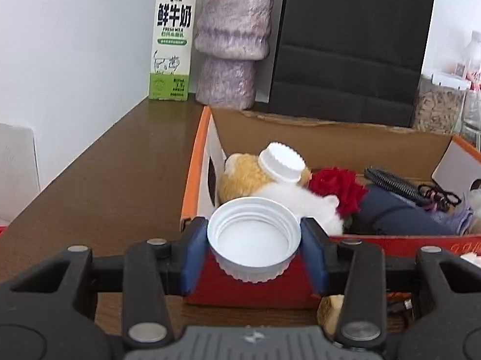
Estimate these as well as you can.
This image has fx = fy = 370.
- For my lab report, what is the width of the large white cap at pixel x=281, y=163 (centimetres)? No need to be exact. Say it as you would aloud.
- four centimetres
- whats closer to the camera the plush toy at pixel x=246, y=172 or the vase at pixel x=232, y=25
- the plush toy
- What distance is there between the vase at pixel x=232, y=25 and the large white cap at pixel x=281, y=163 (centimetres)? No need to be exact. Say it as you would aloud.
- thirty-five centimetres
- Compute the depth of the large white cap at pixel x=281, y=163 in camera coordinates. Measure in centimetres. No need to be exact. Say it as you would aloud.
- thirty centimetres
